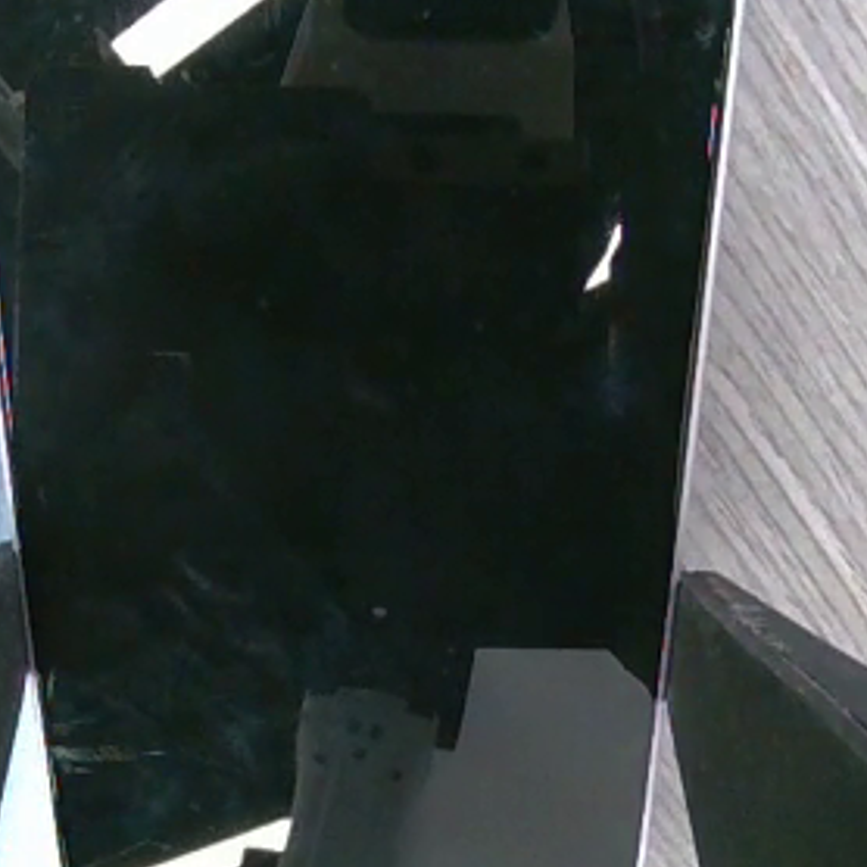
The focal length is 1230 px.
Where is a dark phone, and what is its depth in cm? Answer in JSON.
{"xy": [344, 157], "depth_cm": 12.1}
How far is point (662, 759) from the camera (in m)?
0.191
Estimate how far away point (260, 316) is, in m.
0.128
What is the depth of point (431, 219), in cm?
12.4
